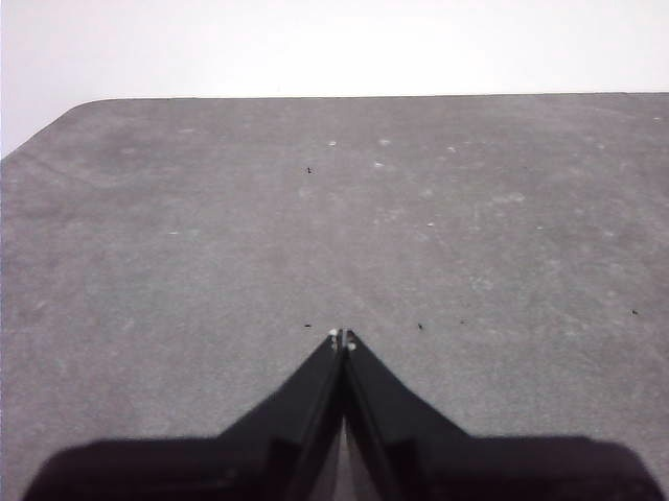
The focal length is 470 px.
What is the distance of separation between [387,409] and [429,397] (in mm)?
189

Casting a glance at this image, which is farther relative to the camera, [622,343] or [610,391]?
[622,343]

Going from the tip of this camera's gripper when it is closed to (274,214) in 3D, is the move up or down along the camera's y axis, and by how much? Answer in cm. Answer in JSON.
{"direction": "up", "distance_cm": 6.3}

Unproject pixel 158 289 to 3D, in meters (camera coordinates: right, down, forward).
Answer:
(-0.133, 0.028, 0.344)

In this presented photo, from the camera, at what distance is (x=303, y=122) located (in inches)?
25.51

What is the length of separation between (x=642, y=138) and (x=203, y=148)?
0.55 meters

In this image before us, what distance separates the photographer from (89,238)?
1.313 feet

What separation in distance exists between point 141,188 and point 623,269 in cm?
43.8

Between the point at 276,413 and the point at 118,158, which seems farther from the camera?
the point at 118,158

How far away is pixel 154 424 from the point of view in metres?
0.25

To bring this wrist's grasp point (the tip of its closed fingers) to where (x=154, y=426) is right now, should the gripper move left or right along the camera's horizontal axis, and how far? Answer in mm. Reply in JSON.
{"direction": "left", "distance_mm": 99}

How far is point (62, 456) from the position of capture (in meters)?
0.06

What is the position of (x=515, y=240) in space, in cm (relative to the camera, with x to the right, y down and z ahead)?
(14.6, -0.9, 40.1)

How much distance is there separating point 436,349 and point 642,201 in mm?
305

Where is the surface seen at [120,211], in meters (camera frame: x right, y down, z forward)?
(-0.203, -0.037, 0.438)

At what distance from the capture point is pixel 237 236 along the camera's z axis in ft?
1.32

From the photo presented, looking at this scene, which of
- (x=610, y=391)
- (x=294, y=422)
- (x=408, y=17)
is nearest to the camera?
(x=294, y=422)

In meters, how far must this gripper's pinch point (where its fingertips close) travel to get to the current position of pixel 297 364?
0.17

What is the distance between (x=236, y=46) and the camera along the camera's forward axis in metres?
0.68

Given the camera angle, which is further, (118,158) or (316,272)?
(118,158)

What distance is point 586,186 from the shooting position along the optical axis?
48.9 centimetres

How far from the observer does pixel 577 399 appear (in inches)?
10.38

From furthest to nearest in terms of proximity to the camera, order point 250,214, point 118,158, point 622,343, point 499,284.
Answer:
point 118,158, point 250,214, point 499,284, point 622,343

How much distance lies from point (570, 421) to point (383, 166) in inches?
13.33

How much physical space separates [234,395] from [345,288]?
4.51 inches

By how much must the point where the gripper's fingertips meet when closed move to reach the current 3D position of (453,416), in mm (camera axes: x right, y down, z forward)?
(58, 59, 131)

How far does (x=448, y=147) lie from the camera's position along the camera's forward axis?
576 millimetres
